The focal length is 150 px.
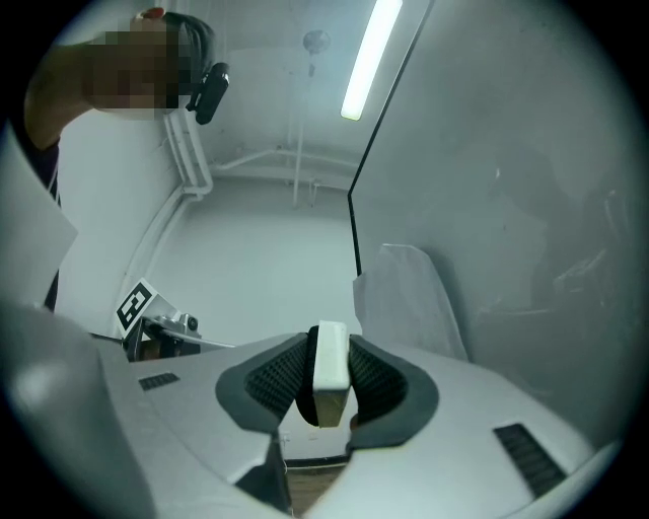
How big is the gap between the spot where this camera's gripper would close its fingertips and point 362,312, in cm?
20.3

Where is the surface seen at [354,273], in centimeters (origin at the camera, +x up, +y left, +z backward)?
(-17.2, -34.3, -180.2)

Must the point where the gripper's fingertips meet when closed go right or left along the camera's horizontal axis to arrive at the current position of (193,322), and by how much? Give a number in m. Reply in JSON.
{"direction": "left", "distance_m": 0.168}

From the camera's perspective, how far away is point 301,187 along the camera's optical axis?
2.360m

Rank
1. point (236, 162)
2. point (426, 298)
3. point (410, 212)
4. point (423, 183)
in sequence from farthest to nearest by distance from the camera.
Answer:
point (236, 162) > point (410, 212) > point (423, 183) > point (426, 298)

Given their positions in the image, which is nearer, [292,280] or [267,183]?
[292,280]

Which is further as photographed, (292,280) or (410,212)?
(292,280)

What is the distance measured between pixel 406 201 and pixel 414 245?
71 mm

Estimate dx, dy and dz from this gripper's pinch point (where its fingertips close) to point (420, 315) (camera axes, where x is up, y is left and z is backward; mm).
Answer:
(-10, -112, -42)

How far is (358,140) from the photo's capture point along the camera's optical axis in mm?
1809

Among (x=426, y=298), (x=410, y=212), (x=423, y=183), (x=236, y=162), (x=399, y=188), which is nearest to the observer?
(x=426, y=298)

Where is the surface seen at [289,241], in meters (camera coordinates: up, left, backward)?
(0.207, 0.437, -1.822)

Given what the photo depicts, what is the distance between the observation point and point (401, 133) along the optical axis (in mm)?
209

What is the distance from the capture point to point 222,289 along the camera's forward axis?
54.48 inches

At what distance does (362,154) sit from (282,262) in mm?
1925

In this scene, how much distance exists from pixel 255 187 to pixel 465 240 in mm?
2636

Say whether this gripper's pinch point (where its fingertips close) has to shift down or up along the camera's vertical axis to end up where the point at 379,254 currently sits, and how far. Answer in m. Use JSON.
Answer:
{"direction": "up", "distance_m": 0.059}

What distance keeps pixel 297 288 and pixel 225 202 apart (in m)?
1.641

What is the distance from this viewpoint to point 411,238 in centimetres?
18.7

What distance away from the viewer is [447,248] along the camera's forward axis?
0.130 meters

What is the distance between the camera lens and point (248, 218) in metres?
1.862

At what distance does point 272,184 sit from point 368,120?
1.692m

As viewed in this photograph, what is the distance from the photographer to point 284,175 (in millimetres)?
2070

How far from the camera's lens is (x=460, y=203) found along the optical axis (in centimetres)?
11.4

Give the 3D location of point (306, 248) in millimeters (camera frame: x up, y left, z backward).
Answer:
(120, 226, -1826)

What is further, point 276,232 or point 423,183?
point 276,232

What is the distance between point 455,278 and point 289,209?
85.89 inches
